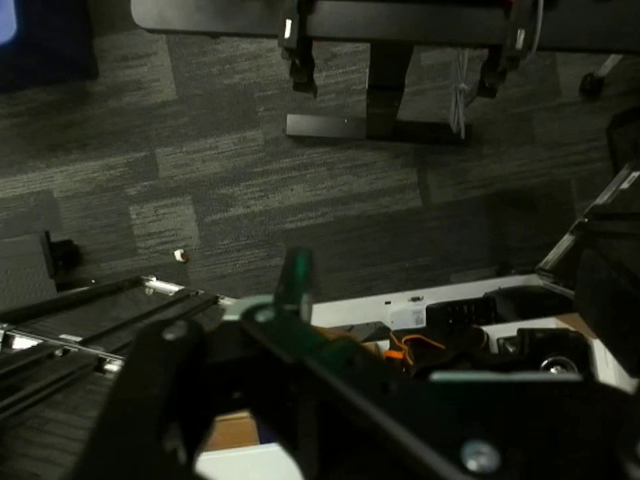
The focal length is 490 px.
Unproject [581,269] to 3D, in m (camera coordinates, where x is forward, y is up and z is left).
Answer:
(0.154, -0.010, -0.086)

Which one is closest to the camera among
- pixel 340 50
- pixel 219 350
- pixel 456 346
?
pixel 219 350

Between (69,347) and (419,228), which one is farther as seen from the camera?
(419,228)

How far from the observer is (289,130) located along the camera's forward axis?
1663 millimetres

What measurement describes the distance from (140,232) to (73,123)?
1.482ft

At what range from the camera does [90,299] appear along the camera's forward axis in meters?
1.27

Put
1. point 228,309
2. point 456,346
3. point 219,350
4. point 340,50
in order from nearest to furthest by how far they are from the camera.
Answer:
point 219,350
point 456,346
point 228,309
point 340,50

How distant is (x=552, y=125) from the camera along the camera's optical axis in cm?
159.7

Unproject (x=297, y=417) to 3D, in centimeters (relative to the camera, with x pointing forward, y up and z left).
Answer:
(10.1, -3.6, 0.5)

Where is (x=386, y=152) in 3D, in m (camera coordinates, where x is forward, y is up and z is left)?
(1.676, 0.303, -0.230)

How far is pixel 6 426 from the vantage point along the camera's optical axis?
65.1 centimetres

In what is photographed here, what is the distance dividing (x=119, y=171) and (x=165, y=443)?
6.154 feet

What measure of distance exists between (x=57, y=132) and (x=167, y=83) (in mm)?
437

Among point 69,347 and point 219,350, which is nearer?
point 219,350

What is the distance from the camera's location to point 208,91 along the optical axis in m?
1.74

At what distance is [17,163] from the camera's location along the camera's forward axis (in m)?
1.85

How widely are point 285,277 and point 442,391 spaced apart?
0.07 metres

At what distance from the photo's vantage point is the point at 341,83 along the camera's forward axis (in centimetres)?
168.4

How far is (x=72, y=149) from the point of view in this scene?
1.82 meters

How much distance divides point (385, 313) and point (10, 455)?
3.574ft

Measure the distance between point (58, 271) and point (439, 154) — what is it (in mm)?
1372

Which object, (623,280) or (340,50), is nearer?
(623,280)

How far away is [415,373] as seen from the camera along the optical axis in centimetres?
81.1
